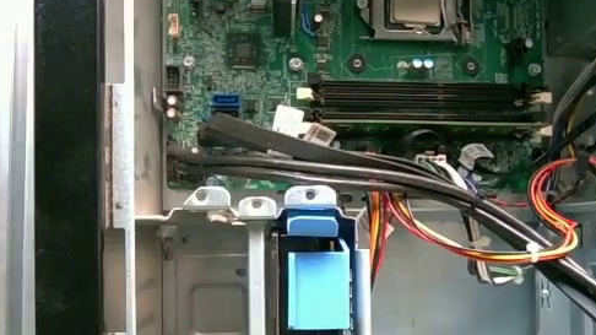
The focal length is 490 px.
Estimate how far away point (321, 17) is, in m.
0.29
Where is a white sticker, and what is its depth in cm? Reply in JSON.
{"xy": [472, 152], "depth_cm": 29.6}
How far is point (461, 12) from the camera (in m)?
0.31
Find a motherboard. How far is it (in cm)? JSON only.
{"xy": [399, 34], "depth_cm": 30.5}
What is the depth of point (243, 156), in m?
0.24
